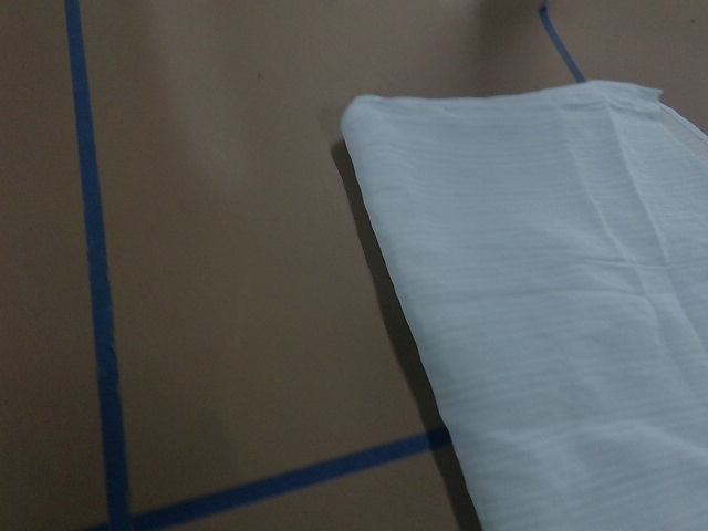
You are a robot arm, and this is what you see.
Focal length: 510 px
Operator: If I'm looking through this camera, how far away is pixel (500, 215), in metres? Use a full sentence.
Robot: The camera is separated from pixel (500, 215) by 0.366 meters.
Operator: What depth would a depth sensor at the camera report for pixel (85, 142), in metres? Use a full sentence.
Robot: Pixel (85, 142) lies at roughly 0.325 meters from the camera.
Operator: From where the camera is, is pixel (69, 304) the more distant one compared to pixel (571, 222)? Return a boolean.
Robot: false
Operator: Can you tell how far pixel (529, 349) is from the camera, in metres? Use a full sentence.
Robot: The distance from the camera to pixel (529, 349) is 0.317 meters.
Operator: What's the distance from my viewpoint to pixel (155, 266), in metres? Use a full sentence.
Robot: From the viewpoint of this photo, pixel (155, 266) is 0.297 meters away.
